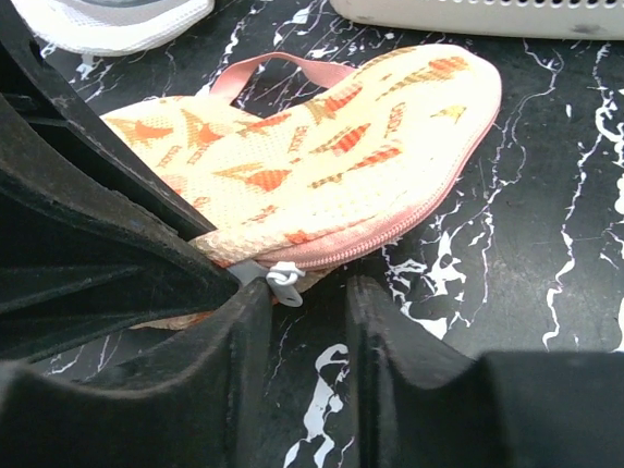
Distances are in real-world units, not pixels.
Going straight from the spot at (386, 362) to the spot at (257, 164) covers 5.9 inches.
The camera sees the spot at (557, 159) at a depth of 11.1 inches.
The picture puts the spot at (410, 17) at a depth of 13.2 inches.
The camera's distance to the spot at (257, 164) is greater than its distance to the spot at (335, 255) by 3.5 inches.
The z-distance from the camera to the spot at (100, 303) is 4.9 inches.
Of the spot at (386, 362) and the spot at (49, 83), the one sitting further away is the spot at (49, 83).
